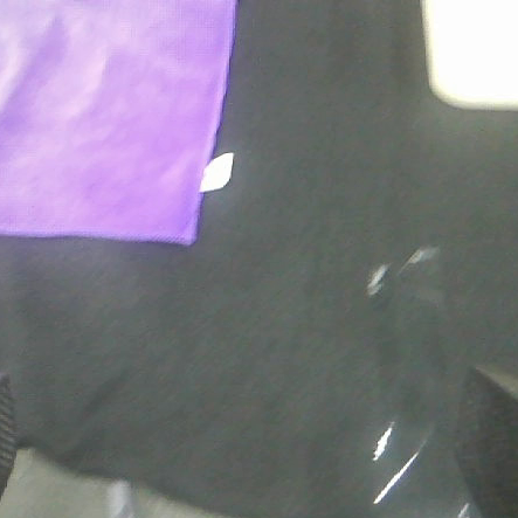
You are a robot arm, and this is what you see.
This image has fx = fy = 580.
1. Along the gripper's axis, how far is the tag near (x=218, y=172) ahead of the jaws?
About 34 centimeters.
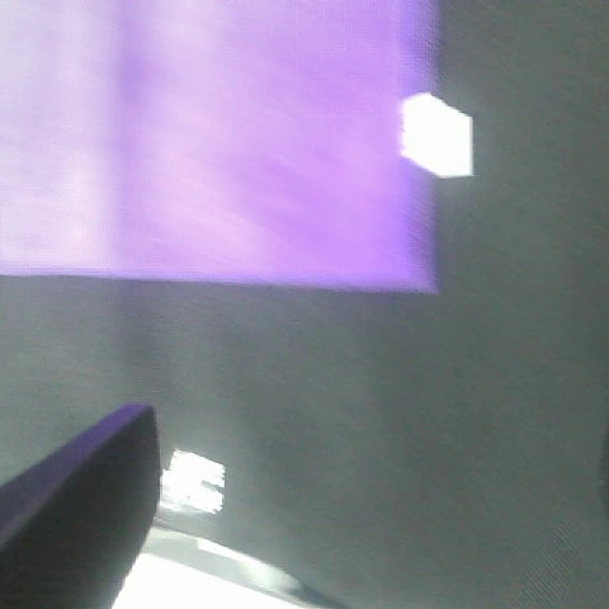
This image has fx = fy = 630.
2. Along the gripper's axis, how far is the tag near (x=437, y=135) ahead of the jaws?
About 18 centimeters.
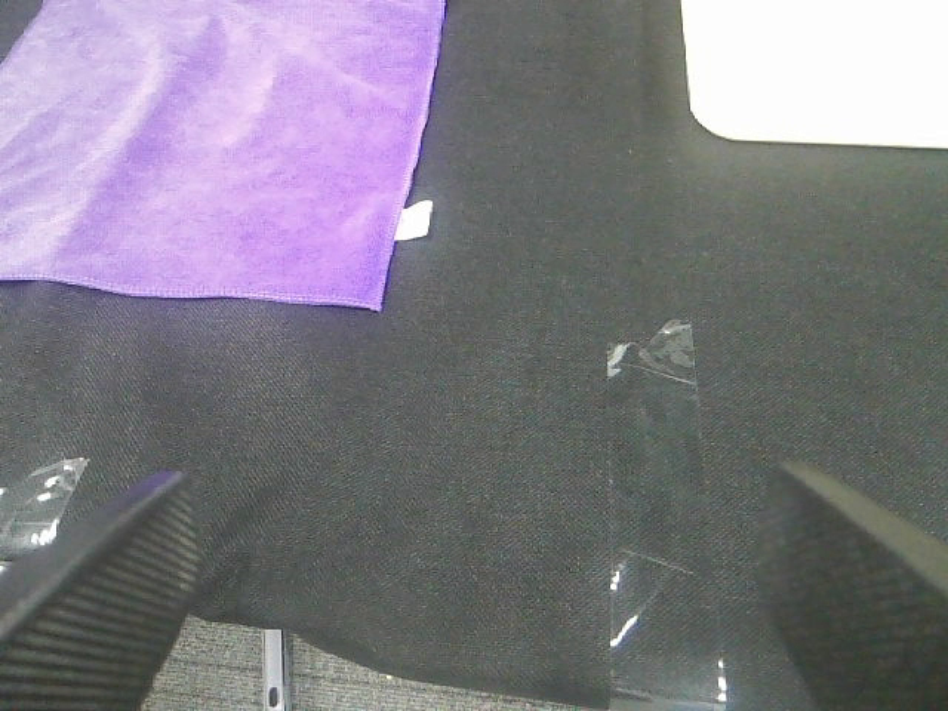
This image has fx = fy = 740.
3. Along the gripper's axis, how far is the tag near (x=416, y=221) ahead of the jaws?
About 33 centimeters.
